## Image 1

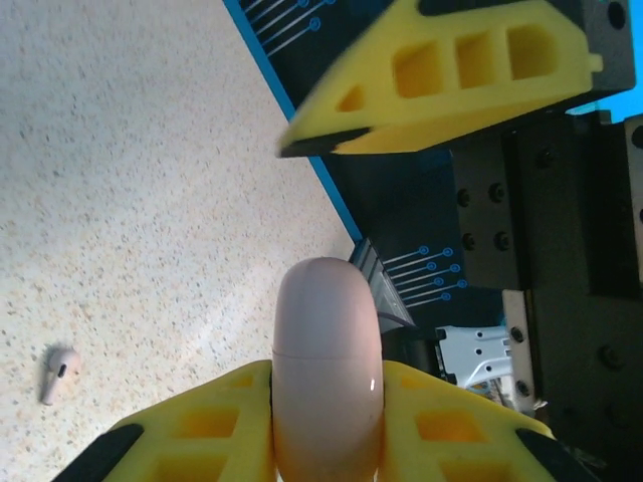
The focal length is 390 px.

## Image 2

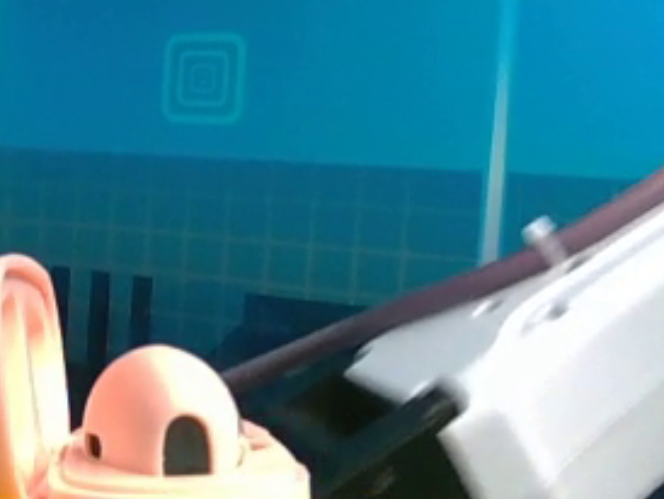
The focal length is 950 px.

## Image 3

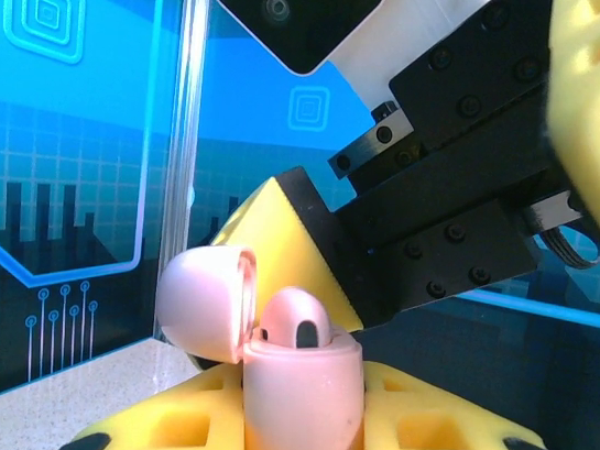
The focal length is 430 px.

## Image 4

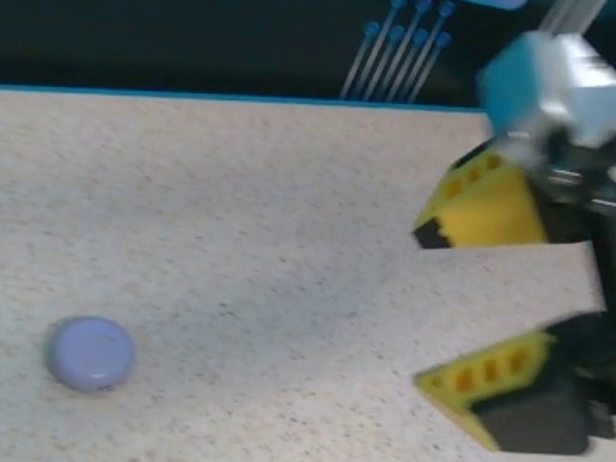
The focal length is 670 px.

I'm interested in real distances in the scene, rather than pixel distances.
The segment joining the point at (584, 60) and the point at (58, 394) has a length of 35.4 centimeters.
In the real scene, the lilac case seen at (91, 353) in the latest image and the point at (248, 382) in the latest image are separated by 10.6 centimeters, point to point.
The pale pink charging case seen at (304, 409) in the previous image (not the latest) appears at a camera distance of 6.2 centimeters.
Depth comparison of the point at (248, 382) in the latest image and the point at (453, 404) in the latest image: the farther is the point at (248, 382) in the latest image.
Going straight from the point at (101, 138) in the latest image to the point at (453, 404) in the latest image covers 45.0 centimeters.
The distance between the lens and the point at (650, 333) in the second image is 23.3 centimeters.
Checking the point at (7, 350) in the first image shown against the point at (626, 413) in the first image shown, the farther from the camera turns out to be the point at (7, 350) in the first image shown.
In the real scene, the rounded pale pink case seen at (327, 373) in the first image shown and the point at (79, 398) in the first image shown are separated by 25.6 centimeters, point to point.
